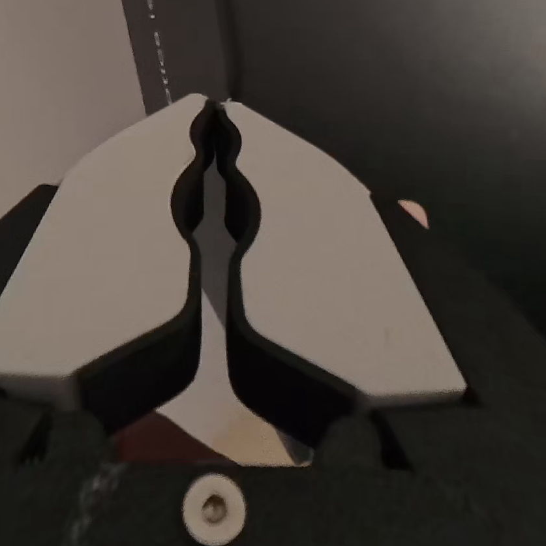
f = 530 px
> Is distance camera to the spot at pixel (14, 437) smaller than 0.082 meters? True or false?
True
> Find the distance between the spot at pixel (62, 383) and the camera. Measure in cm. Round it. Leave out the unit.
7
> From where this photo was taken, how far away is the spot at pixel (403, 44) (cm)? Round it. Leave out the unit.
15
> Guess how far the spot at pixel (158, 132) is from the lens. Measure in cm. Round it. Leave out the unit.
10
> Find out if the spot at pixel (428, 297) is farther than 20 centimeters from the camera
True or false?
False
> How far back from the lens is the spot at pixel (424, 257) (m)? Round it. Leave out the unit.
0.09
